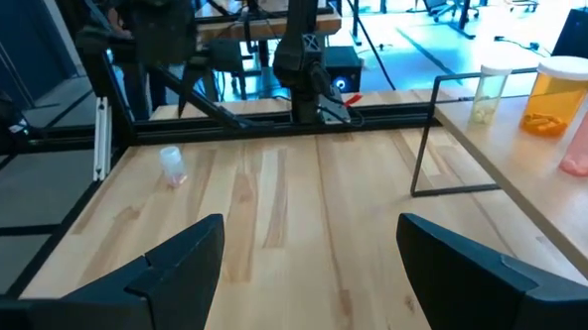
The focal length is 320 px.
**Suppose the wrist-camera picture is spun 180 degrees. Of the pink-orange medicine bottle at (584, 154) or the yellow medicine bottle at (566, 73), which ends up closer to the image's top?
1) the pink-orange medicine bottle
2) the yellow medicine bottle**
1

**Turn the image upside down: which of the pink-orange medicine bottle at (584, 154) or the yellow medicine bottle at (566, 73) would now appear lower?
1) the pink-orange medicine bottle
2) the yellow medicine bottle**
2

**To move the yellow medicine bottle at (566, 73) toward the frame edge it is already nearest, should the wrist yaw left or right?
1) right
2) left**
2

